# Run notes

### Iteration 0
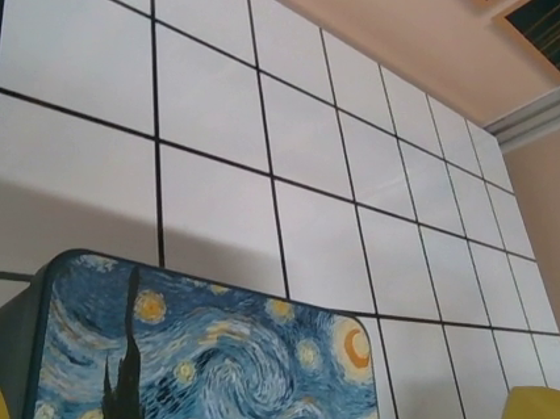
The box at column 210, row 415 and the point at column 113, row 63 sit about 9 inches from each other.
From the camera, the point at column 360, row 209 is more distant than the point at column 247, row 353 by 10 inches.
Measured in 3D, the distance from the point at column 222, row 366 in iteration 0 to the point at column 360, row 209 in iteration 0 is 11 inches.
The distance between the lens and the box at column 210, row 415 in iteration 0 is 8 inches.

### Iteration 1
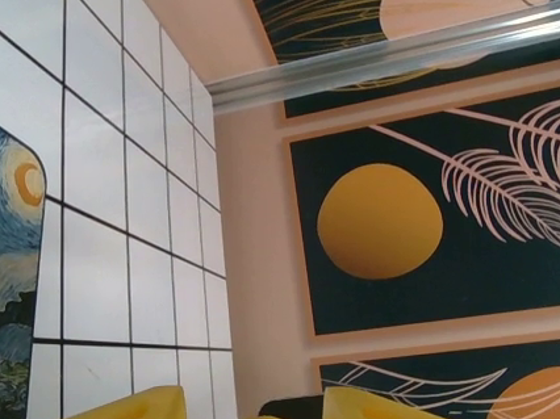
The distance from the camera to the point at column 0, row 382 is 7 inches.
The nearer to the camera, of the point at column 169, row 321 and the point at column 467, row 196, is the point at column 169, row 321.
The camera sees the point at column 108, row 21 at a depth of 20 inches.

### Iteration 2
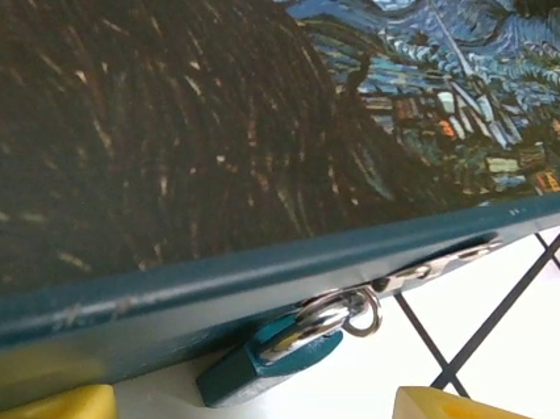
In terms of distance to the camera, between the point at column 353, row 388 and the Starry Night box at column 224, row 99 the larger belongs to the point at column 353, row 388.
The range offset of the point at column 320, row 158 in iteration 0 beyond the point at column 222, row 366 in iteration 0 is 10 inches.
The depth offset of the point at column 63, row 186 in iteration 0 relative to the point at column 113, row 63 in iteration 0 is -2 inches.

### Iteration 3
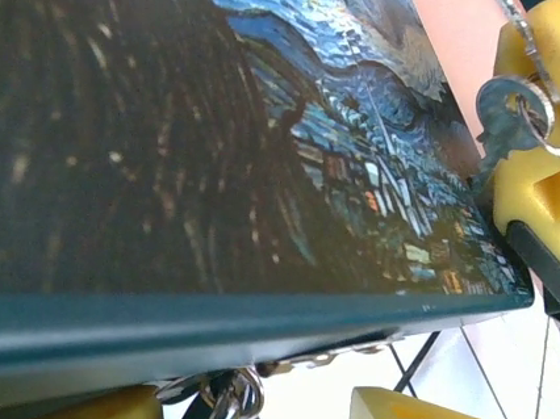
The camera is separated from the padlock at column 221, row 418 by 4 inches.
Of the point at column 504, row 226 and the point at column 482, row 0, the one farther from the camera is the point at column 482, row 0.
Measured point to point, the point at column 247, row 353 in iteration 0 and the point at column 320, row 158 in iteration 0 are 10 inches apart.

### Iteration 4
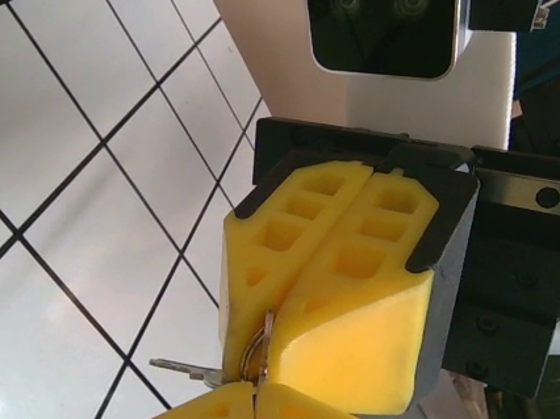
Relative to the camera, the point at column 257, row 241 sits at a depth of 5 inches.
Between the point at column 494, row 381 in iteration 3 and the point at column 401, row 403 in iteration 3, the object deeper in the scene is the point at column 494, row 381 in iteration 3.
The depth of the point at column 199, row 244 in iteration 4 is 16 inches.
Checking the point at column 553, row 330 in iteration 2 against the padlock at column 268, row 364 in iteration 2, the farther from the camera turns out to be the point at column 553, row 330 in iteration 2.
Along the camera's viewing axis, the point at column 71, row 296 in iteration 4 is 11 inches out.
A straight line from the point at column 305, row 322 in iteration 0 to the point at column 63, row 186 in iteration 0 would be 6 inches long.
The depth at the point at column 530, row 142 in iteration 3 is 4 inches.
